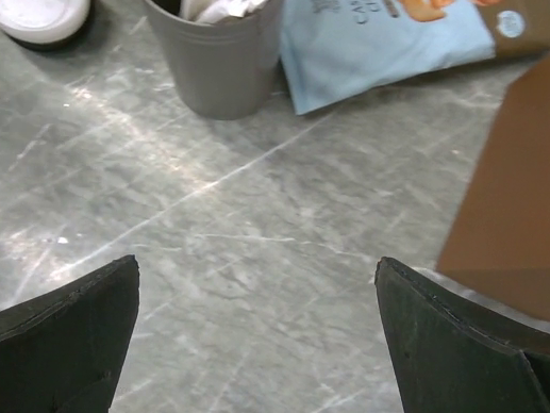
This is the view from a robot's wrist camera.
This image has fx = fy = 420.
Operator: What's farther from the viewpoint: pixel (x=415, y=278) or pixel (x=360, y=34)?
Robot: pixel (x=360, y=34)
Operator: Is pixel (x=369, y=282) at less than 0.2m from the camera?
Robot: No
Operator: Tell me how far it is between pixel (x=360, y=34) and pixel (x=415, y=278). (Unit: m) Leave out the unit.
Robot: 0.332
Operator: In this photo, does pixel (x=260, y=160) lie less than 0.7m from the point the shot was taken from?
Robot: Yes
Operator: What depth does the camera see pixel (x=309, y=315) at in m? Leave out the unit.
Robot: 0.383
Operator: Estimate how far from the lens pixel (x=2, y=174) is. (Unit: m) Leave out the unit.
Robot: 0.392
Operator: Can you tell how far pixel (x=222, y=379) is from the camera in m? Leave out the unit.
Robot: 0.370
